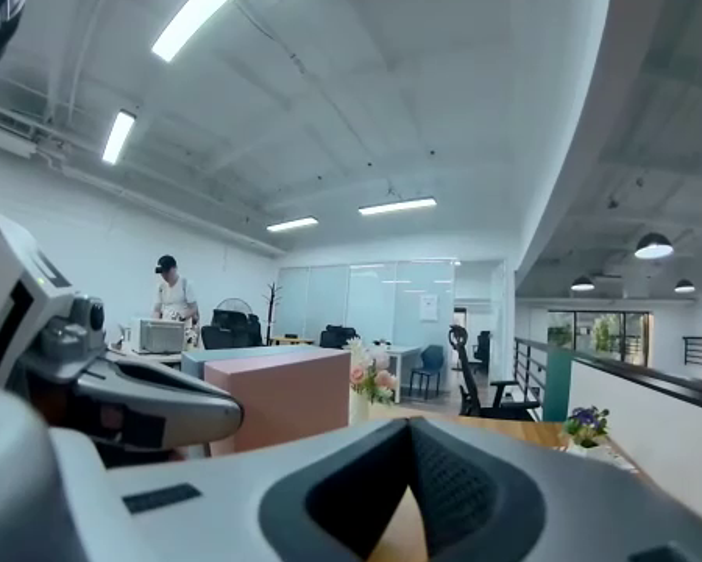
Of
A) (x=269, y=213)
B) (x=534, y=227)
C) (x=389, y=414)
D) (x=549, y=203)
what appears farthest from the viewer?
(x=269, y=213)

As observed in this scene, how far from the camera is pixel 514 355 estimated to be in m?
3.201

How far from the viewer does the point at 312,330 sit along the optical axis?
505.8cm

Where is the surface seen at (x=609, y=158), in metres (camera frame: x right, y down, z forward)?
(3.148, -1.727, 1.698)

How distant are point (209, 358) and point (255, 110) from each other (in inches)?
149.07

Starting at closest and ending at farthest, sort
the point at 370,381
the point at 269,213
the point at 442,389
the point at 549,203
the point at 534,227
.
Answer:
the point at 370,381 → the point at 549,203 → the point at 534,227 → the point at 442,389 → the point at 269,213

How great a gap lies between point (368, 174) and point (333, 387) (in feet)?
13.642

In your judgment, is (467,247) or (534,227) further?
(467,247)

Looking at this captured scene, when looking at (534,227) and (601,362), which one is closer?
(601,362)

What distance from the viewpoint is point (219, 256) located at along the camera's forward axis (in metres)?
4.990

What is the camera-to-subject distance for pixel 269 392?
0.266 metres

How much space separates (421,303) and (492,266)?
160.0 centimetres

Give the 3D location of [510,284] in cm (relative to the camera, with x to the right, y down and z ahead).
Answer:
(261.7, 2.9, 329.4)

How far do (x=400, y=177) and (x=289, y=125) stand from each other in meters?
1.940

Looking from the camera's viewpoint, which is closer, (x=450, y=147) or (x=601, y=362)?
(x=601, y=362)

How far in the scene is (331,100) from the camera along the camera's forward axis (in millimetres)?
2646

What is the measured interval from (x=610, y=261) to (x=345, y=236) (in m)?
6.299

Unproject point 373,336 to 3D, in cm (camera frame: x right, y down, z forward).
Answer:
(41.0, 105.2, 437.9)

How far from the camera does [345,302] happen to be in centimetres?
487.1

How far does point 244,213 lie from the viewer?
510.3 centimetres

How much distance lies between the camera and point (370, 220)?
16.274 ft

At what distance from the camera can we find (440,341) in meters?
3.737

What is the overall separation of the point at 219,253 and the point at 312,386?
5494 mm
